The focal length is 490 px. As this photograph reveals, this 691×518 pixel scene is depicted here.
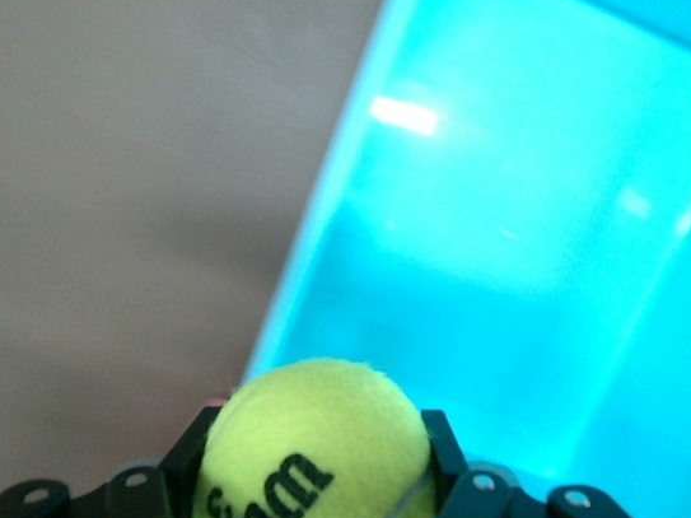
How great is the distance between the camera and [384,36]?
286 millimetres

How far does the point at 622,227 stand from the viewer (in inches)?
12.44

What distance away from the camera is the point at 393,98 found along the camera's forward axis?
0.970ft

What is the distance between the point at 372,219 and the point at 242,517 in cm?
21.4

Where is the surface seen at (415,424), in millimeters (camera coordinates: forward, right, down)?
(135, 19, 45)

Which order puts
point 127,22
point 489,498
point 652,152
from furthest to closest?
point 652,152 → point 127,22 → point 489,498

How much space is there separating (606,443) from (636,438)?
22mm

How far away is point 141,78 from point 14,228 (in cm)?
12.2

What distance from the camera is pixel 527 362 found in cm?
33.2

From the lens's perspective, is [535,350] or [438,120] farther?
[535,350]

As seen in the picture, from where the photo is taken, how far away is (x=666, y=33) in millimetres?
291

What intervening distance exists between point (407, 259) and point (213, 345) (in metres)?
0.138

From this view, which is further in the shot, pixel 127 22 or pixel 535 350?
pixel 535 350

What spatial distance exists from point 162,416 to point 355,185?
0.200 metres

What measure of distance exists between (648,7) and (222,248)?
0.290 metres

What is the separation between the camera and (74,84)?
11.43 inches

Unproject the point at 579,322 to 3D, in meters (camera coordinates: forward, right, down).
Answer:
(0.327, 0.158, 0.043)

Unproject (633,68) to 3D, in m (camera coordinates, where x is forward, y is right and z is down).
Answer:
(0.297, 0.179, -0.119)

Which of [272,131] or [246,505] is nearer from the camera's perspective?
[246,505]

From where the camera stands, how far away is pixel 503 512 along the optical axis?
102mm

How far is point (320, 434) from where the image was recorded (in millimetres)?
123

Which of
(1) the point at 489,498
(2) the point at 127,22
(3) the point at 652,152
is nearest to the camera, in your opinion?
(1) the point at 489,498

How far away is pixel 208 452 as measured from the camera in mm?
132
